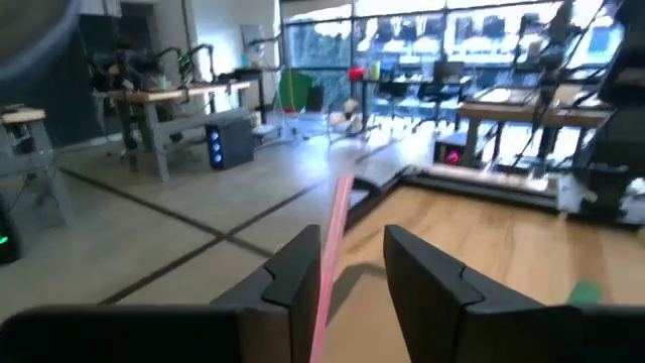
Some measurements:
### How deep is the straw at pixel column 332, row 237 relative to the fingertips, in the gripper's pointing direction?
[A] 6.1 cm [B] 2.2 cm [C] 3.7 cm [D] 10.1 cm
[C]

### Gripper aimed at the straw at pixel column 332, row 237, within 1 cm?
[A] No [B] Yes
[A]

